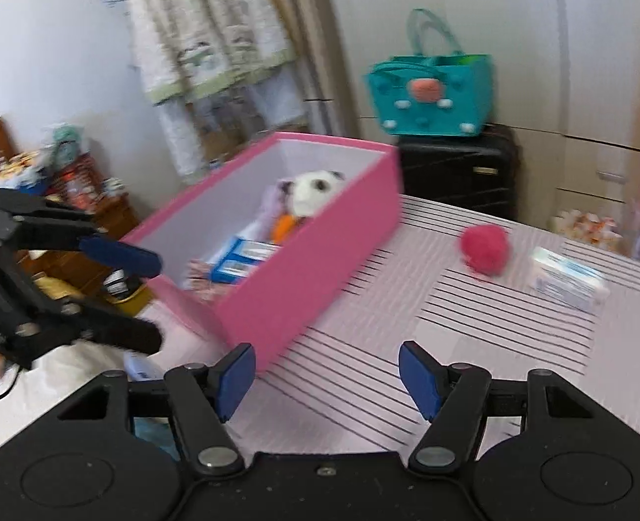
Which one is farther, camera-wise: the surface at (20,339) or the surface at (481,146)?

surface at (481,146)

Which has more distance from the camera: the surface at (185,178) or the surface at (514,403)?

surface at (185,178)

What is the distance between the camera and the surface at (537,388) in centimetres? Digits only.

7.5

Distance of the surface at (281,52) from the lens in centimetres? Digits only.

118.6

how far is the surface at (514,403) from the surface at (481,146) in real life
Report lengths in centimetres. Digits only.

93.4

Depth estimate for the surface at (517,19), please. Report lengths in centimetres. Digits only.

73.0

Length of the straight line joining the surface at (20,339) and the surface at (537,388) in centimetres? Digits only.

17.5

